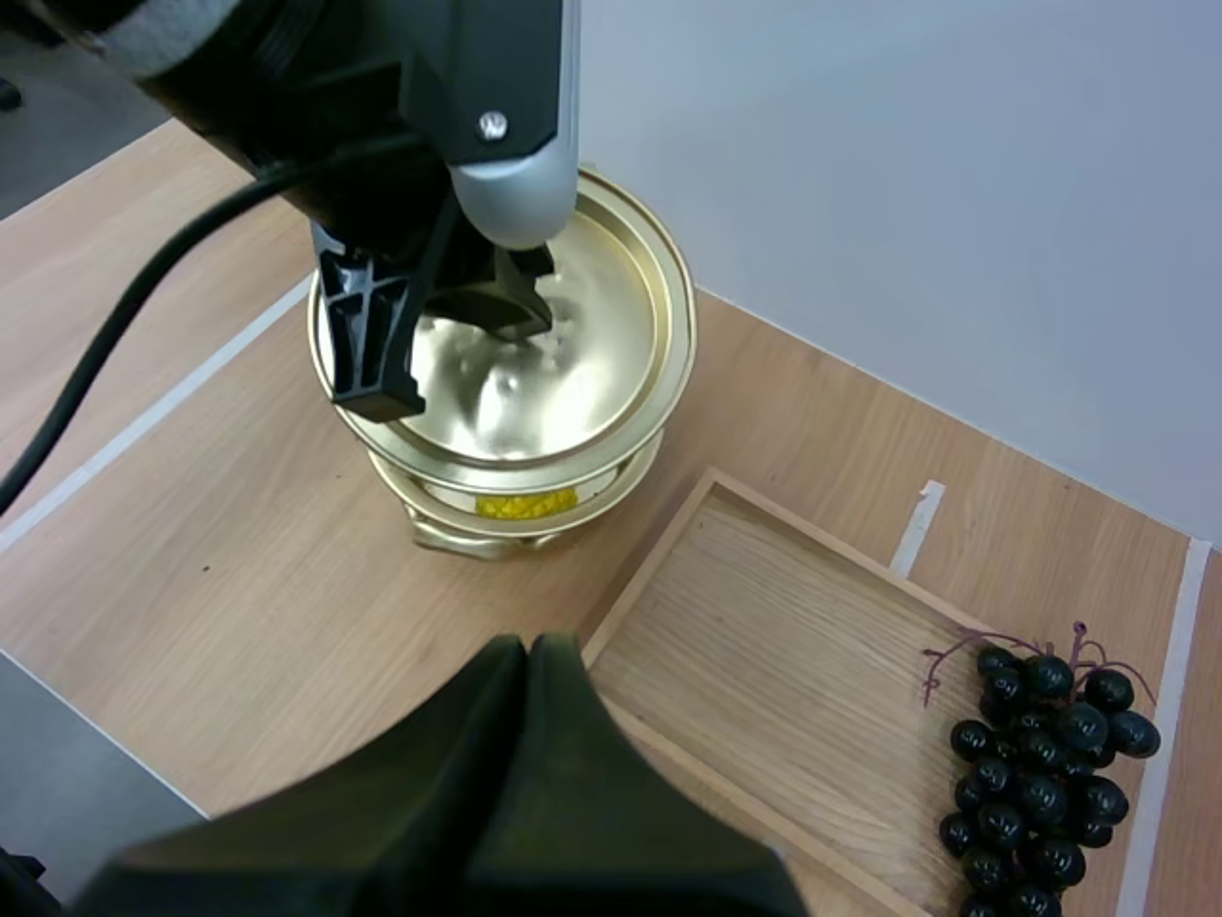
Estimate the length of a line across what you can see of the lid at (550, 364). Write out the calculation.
Actual size ≈ 15.5 cm
Opposite edges: (426, 478), (676, 251)
Size in pixels = √((676 - 426)² + (478 - 251)²) = 338 px
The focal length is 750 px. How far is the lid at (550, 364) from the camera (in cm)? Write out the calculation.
Depth = focal length × actual size / size in pixels = 750 × 15.5 / 338 = 34.4 cm
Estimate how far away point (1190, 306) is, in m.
0.375
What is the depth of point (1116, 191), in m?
0.354
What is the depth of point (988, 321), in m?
0.446
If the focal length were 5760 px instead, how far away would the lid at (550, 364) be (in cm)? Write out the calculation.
Depth = focal length × actual size / size in pixels = 5760 × 15.5 / 338 = 264.1 cm
